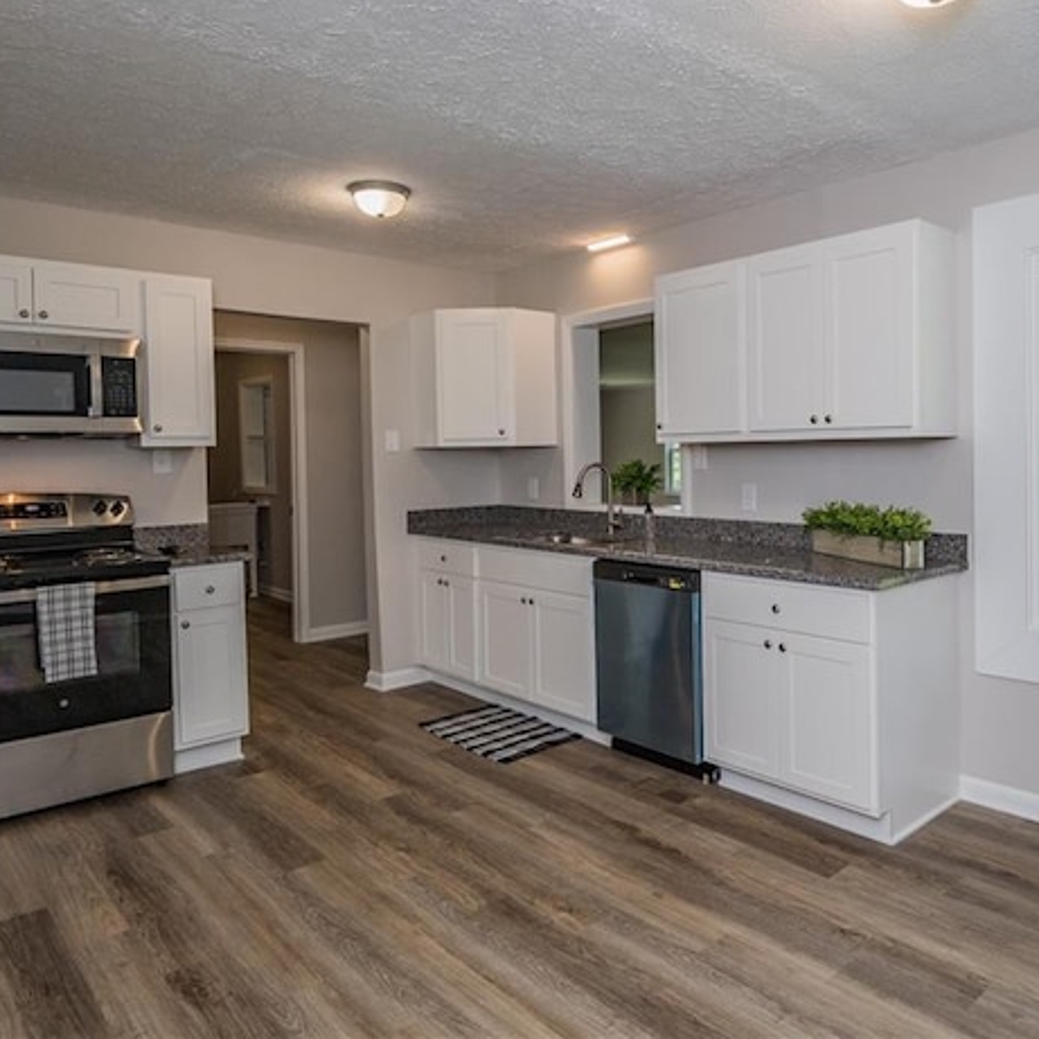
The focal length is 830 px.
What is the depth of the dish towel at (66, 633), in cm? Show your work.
Edges: (65, 584), (68, 681)
True span ≈ 36.0 cm
Span in pixels = √((68 − 65)² + (681 − 584)²) = 97 px
Depth = focal length × true span / span in pixels = 830 × 36.0 / 97 = 308.0 cm
